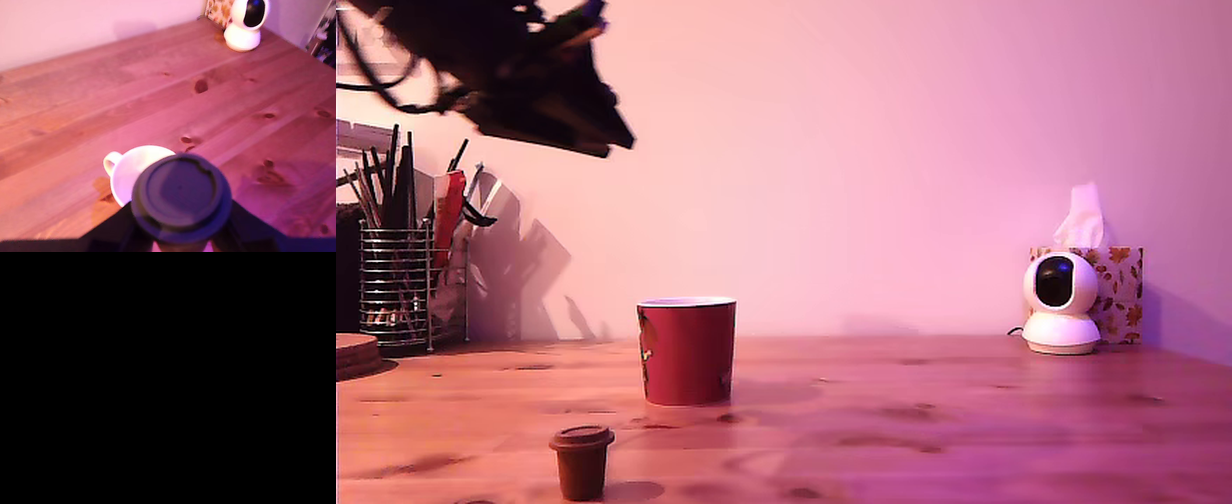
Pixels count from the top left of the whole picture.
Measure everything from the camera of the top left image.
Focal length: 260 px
[request] Tell me the distance between the camera and the red coffee cup near (x=181, y=198). Tell me briefly.
[reply] Roughly 82 millimetres.
[request] How far into the scene is point (x=258, y=204), counting from the camera? Tell me briefly.
[reply] 342 millimetres, roughly.
[request] Who is nearer to the camera, point (x=215, y=226) or point (x=91, y=9)? Tell me briefly.
[reply] Looks like point (x=215, y=226).
[request] distance camera point (x=315, y=27)
Tell me briefly.
[reply] 1189 millimetres from the camera.
[request] Which is the more faraway one, point (x=162, y=220) or point (x=73, y=75)? Answer in a sentence.
[reply] The farther one is point (x=73, y=75).
[request] Depth to point (x=46, y=227), please. Tell me briefly.
[reply] Around 299 millimetres.
